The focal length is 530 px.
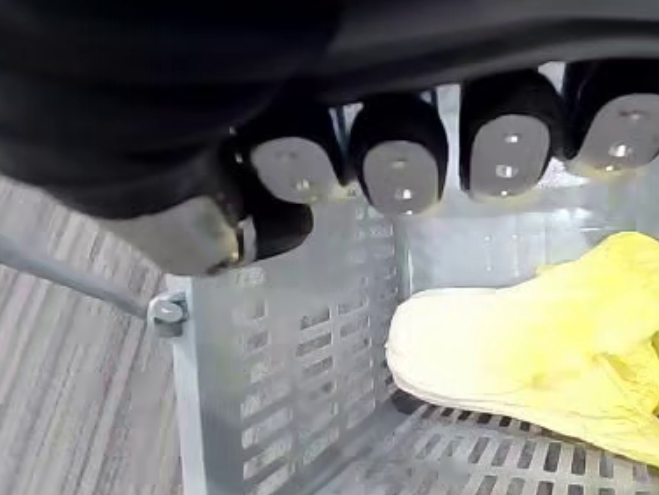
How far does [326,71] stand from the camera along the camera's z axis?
7.3cm

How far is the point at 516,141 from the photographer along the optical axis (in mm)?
81

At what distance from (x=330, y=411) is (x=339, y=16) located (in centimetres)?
28.2

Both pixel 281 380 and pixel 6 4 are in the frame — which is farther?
pixel 281 380

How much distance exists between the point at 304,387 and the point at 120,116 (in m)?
0.250

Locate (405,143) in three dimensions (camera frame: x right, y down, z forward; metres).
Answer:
(0.012, -0.017, 0.082)

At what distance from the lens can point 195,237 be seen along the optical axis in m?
0.095

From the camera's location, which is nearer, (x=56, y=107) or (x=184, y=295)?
(x=56, y=107)

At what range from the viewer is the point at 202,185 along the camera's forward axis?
8.5cm

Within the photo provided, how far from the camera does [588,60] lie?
7.3cm

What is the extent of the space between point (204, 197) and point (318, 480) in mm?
246

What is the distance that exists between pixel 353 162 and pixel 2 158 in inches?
1.88

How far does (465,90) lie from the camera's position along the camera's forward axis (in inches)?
3.25

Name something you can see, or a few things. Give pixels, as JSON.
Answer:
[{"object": "pale yellow napa cabbage", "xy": [554, 344]}]

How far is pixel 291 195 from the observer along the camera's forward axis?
9.7 centimetres

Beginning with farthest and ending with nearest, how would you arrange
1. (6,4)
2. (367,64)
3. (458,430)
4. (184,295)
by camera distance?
(458,430) > (184,295) > (367,64) > (6,4)

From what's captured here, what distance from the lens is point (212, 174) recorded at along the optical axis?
0.086 m

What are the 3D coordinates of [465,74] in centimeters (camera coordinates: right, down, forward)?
(2.0, -2.5, 7.5)
